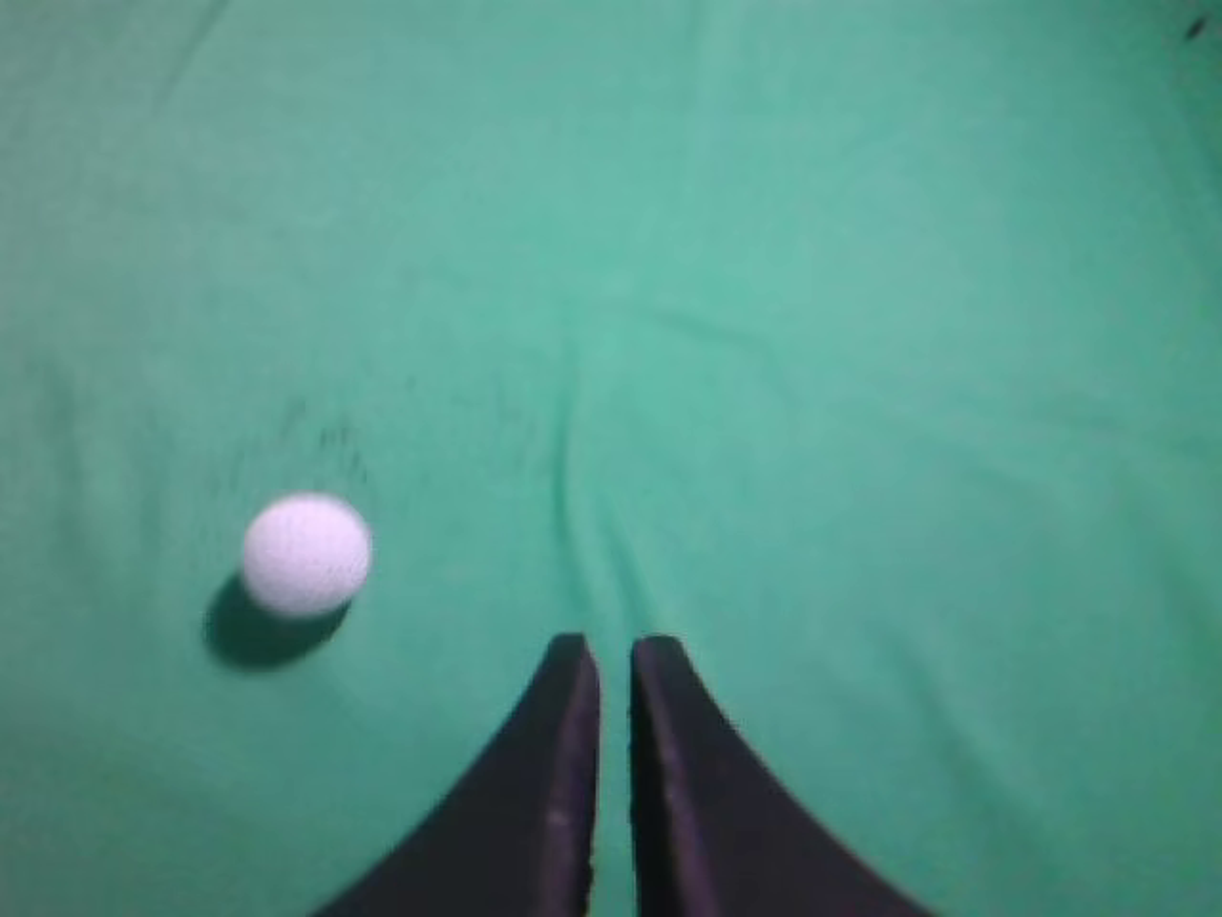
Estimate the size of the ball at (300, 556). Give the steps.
Actual span ≈ 3.8 cm
Edge pixels: (243, 556), (371, 556)
Span in the image = 371 − 243 = 128 px
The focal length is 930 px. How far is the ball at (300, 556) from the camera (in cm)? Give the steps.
Distance = focal length × actual span / span in the image = 930 × 3.8 / 128 = 27.6 cm
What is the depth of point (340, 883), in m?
0.28
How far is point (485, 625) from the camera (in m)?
0.32
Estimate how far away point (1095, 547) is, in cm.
34.9
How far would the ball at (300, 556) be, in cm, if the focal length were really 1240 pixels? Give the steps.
Distance = focal length × actual span / span in the image = 1240 × 3.8 / 128 = 36.8 cm
